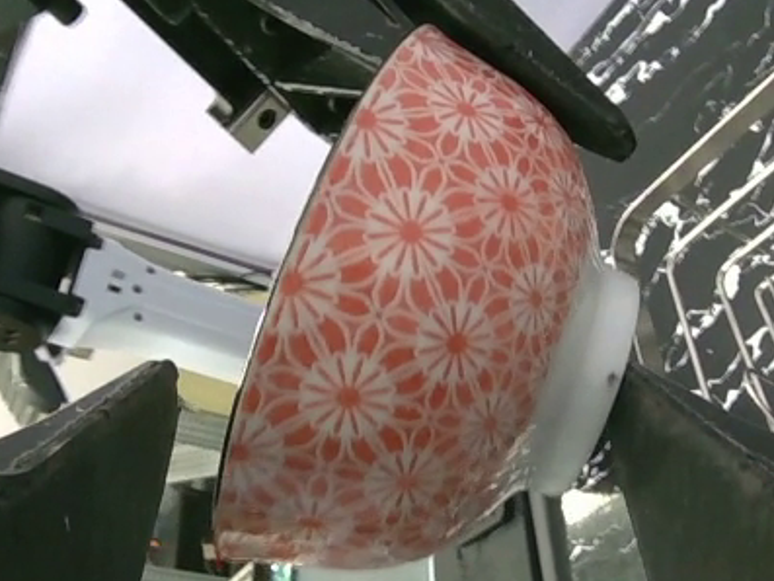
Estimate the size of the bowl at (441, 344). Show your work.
Actual span: about 8.6 cm
Opposite edges: (356, 566), (536, 102)
Apparent span = sqrt((536 - 356)^2 + (566 - 102)^2) = 498 px
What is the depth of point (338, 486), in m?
0.115
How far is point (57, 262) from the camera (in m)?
0.470
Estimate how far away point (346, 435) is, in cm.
11.2
